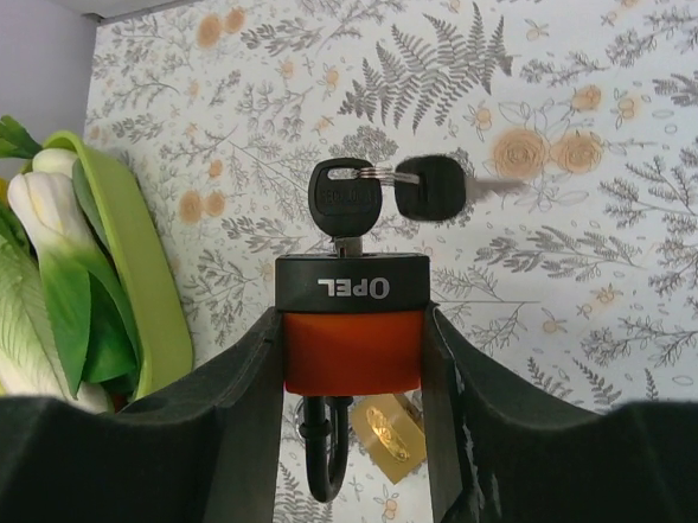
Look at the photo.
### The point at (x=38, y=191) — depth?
0.459 metres.

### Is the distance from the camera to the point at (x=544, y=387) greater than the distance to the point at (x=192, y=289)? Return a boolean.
False

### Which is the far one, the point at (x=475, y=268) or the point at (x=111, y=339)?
The point at (x=111, y=339).

